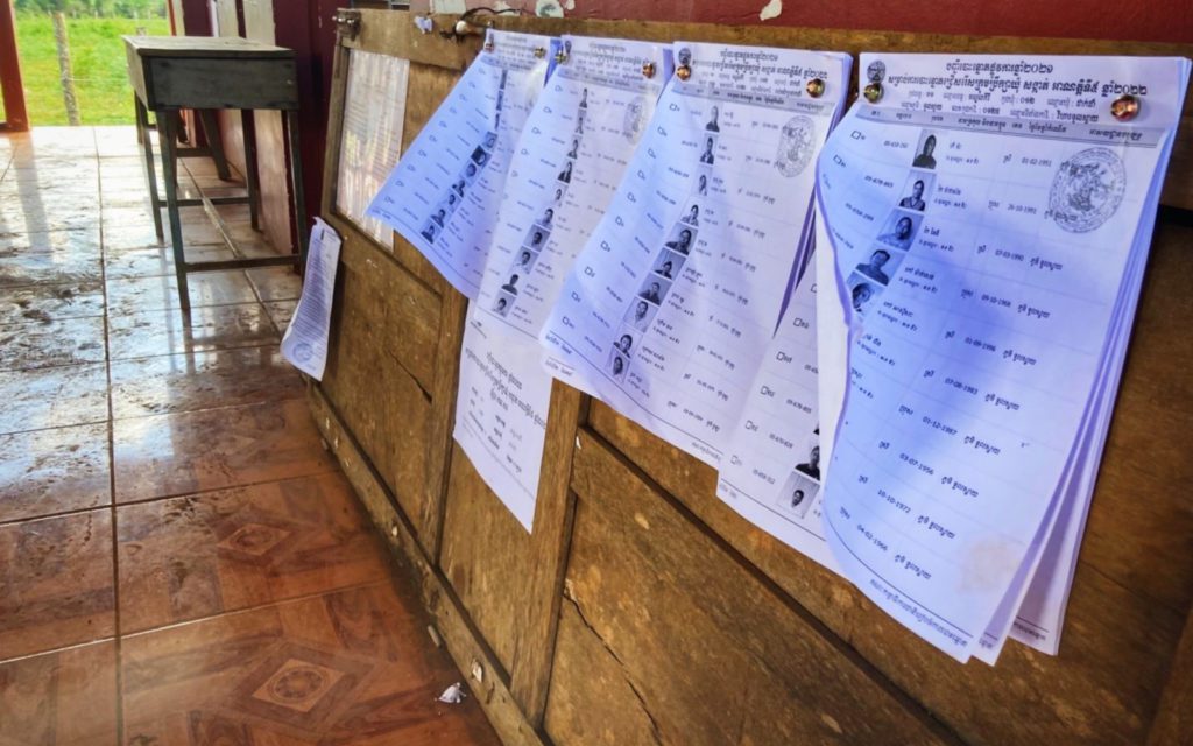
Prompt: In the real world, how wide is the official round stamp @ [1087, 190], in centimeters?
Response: About 3.8 centimeters across.

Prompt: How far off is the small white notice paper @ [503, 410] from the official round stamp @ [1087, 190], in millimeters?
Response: That's roughly 479 millimeters.

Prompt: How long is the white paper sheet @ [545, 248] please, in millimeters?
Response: Probably 298 millimeters.

